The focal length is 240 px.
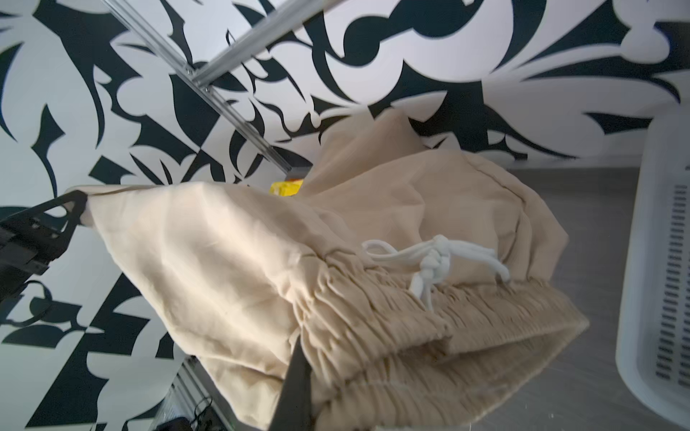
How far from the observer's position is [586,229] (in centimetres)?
38.1

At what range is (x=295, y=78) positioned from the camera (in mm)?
580

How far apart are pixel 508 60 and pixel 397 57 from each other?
0.17 metres

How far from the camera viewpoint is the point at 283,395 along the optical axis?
0.07 metres

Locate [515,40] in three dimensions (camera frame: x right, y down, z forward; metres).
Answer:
(0.268, -0.240, 0.350)

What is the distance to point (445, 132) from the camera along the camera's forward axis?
53.6 centimetres

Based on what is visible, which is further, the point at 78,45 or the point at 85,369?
the point at 85,369

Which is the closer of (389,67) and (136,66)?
(389,67)

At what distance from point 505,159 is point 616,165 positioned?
0.16 metres

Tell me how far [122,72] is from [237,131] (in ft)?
1.04

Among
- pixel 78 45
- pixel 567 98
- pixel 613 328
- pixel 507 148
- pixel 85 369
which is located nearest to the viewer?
pixel 613 328

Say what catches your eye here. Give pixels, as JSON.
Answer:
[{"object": "knotted white drawstring", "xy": [433, 261]}, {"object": "gathered waistband", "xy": [392, 317]}]

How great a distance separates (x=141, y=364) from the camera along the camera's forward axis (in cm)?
71.4

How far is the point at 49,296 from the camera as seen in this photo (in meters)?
0.56

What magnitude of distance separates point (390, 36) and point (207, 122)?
62.0 centimetres

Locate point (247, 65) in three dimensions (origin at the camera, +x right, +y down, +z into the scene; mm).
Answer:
(-209, -359, 608)

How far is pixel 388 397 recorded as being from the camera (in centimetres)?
6.8

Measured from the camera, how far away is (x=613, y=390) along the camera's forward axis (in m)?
0.30
